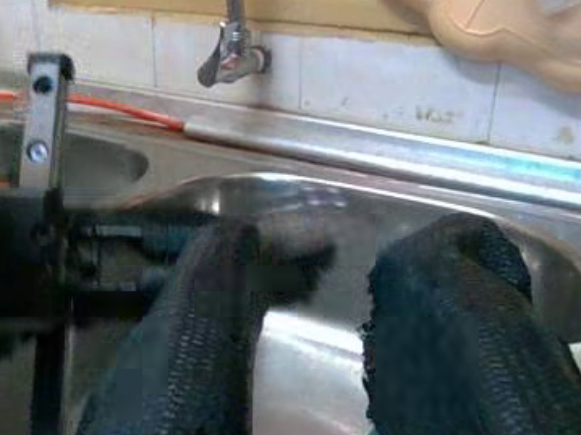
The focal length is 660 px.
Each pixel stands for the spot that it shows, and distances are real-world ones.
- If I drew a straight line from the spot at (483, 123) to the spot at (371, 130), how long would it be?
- About 10.1 centimeters.
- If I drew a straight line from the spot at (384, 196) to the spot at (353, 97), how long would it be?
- About 12.9 centimeters.
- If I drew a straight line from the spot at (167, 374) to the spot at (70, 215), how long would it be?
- About 12.0 centimeters.
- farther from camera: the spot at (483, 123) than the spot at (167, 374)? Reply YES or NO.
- YES
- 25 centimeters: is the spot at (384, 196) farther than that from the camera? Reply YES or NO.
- YES
